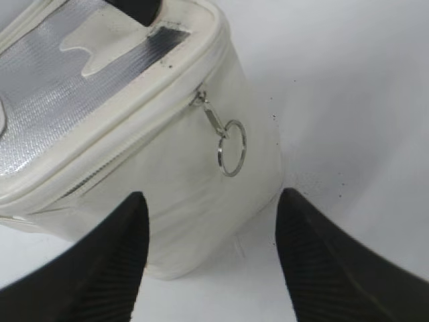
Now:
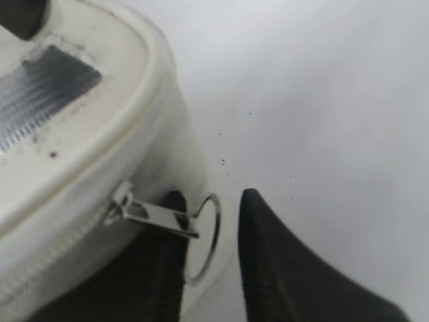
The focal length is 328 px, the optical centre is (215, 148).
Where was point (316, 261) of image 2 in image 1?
on the gripper
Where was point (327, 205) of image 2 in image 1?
[351, 145]
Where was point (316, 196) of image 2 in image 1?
[342, 139]
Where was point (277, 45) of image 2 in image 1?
[313, 31]
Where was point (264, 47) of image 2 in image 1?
[302, 34]
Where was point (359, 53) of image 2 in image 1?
[380, 29]
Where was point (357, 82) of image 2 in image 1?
[378, 52]
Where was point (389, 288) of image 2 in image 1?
[400, 200]
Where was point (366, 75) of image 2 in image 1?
[386, 46]
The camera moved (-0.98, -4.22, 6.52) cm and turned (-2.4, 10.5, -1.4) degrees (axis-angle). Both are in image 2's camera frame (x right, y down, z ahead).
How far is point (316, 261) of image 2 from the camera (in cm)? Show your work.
Match in image 1: it moves with the camera, so can't triangulate
Depth: about 7.5 cm
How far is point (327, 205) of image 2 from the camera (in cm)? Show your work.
Match in image 1: (351, 145)
Lens distortion: small
With the camera's turn undone = (351, 145) rotated by (2.4, -10.5, 1.4) degrees = (285, 134)
Shift in y = 134 - 205 = -71 px
Pixels from centre = 134 - 148 = -14 px
Depth = (focal length * move down - pixels from centre * move ahead) / shift = (328 * (-4.22) - (-14) * 6.52) / (-71) = (-1384.16 - (-91.28)) / (-71) = -1292.88 / (-71) = 18.2 cm
